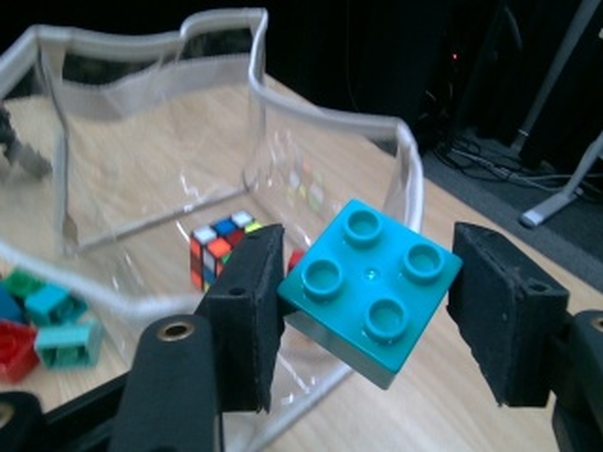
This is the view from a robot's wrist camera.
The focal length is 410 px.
will need to grip the teal four-stud brick, how wide is it
Measure in centimetres. A rough figure will do. Spell it out.
three centimetres
depth of the teal four-stud brick
Measure in centimetres. A rough figure will do. Spell it out.
nine centimetres
